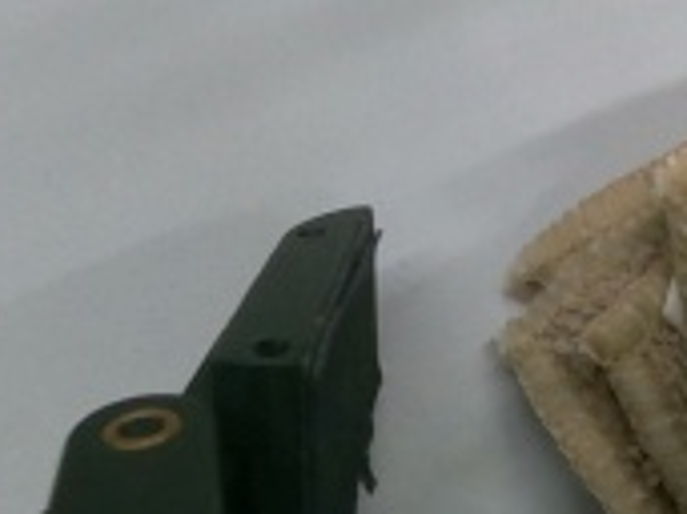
### camera to point (x=624, y=335) distance pls
(Unit: cm) Leave out the unit.
9.1

### camera to point (x=331, y=138) distance pls
(Unit: cm) Leave out the unit.
12.8

### camera to point (x=648, y=30) distance pls
(Unit: cm) Leave out the unit.
13.6

### camera to point (x=552, y=162) distance pls
(Unit: cm) Leave out the unit.
12.7

### camera to point (x=6, y=222) distance pls
(Unit: cm) Leave out the unit.
12.2

### camera to point (x=126, y=407) distance pls
(Unit: cm) Leave out the unit.
7.2

